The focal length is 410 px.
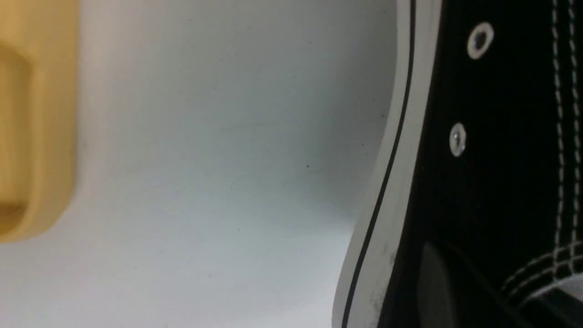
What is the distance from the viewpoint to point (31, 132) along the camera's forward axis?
0.661 ft

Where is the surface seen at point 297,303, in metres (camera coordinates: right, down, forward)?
(0.002, 0.078, 0.241)

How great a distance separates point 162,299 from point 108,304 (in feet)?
0.113

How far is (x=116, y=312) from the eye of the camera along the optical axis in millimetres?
250

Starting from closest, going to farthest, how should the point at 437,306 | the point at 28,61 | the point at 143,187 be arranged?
1. the point at 437,306
2. the point at 28,61
3. the point at 143,187

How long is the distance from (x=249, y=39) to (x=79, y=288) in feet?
0.583

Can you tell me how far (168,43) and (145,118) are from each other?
4.0 cm

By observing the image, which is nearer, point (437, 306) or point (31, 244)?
point (437, 306)

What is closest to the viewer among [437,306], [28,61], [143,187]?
[437,306]

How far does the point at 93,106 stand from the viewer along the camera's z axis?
207 millimetres

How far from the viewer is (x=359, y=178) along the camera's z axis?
21.3cm

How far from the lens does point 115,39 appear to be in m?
0.196

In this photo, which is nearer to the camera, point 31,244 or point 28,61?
point 28,61

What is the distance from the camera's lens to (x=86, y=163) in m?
0.218

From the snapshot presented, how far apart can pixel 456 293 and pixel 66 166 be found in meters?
0.185

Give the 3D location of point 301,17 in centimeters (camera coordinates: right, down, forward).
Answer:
(0.4, -6.9, 18.7)

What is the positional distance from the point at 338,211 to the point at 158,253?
0.345ft

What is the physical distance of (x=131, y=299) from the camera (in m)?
0.246

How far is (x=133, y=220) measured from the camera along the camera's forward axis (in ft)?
0.751

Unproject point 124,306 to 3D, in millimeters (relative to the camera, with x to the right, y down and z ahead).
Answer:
(-101, 83, 248)

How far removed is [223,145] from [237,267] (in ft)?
0.240

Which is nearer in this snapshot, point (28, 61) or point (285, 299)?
point (28, 61)

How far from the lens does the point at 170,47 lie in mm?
195
